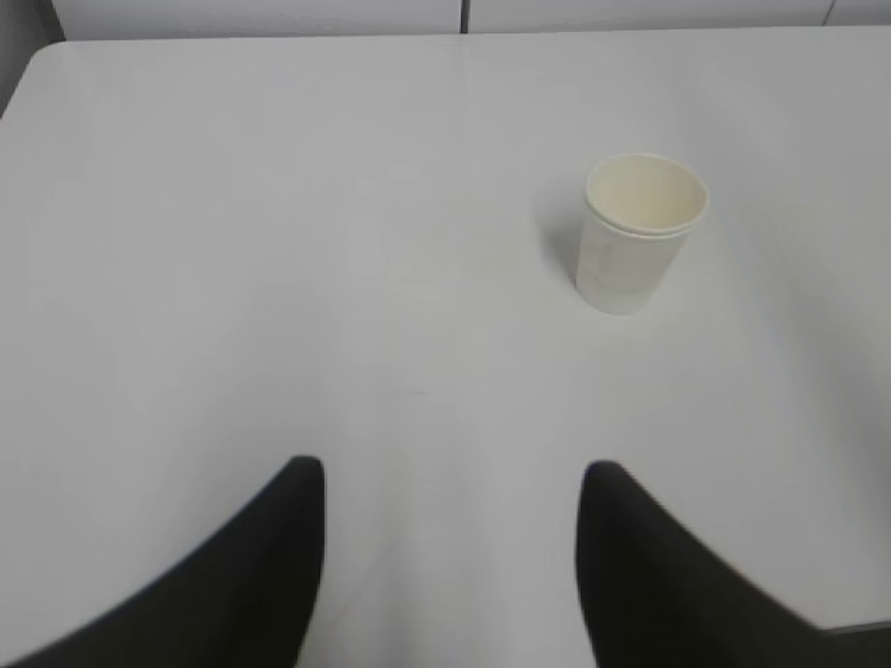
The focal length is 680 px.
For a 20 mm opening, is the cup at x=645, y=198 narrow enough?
no
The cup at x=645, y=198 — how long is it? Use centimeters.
9.9 cm
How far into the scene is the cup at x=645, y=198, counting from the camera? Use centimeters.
43.4 cm
